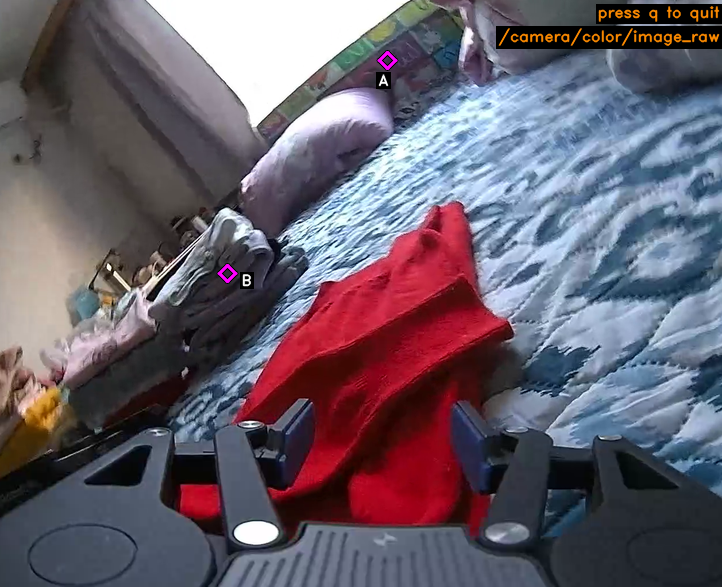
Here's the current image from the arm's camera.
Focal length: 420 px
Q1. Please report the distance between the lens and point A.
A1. about 1.643 meters

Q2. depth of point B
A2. about 0.633 meters

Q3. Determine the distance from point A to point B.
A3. about 1.436 meters

